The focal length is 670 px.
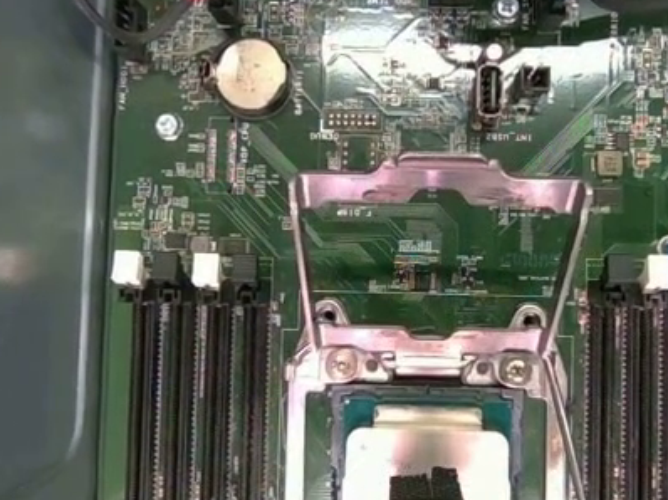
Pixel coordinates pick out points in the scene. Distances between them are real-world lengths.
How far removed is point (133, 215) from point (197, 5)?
63mm

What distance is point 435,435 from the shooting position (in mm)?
174

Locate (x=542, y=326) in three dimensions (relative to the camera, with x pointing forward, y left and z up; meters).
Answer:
(0.177, -0.057, -0.021)

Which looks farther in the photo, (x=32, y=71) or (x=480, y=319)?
(x=480, y=319)

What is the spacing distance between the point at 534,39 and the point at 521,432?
0.356ft

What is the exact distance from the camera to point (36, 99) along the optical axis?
0.522ft

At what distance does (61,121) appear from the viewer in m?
0.17

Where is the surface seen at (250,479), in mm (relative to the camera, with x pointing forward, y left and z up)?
(185, 22, -62)

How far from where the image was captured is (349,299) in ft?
0.61

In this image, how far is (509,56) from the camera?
183 millimetres

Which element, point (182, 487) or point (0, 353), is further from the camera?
point (182, 487)

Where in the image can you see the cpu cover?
(438, 171)

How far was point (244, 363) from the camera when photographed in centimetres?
18.5

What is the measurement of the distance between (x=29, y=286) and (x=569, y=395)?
138mm

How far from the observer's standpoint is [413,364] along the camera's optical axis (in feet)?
0.58

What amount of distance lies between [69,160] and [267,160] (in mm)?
51

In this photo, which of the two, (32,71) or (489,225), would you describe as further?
(489,225)

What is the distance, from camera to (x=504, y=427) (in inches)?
6.86
